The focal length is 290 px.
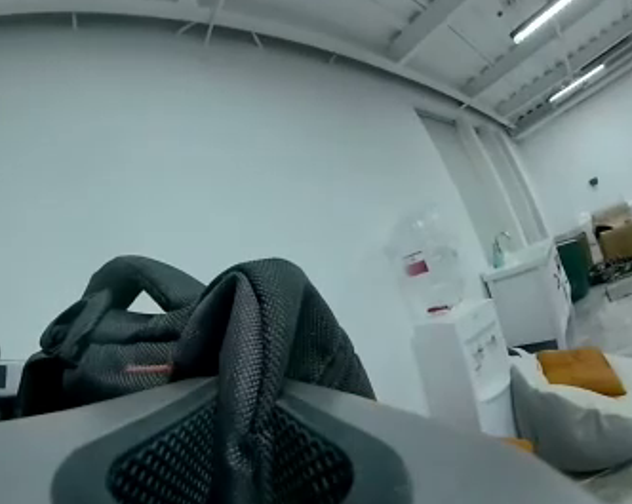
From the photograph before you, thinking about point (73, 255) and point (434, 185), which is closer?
point (73, 255)

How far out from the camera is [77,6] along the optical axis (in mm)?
760

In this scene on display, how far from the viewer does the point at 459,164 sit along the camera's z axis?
323.5 cm

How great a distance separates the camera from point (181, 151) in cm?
105.0

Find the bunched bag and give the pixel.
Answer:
(134,322)

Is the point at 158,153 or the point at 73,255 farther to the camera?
the point at 158,153

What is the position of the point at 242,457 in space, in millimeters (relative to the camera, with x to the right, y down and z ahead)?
(-21, 70, 84)

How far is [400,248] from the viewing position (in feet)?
4.78

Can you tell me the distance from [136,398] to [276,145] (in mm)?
1427

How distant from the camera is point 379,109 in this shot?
2.17 m

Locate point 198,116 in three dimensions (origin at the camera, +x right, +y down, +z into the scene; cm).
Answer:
(-51.1, -62.3, 115.2)

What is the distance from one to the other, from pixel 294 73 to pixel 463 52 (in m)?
2.31

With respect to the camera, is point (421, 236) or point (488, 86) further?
point (488, 86)

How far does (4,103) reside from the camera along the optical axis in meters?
0.62

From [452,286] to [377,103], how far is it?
5.244 ft

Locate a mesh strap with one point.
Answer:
(248, 343)

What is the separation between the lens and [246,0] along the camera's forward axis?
136.6 centimetres

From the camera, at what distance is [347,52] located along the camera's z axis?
1934 millimetres

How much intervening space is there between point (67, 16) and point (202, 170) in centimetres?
121.6
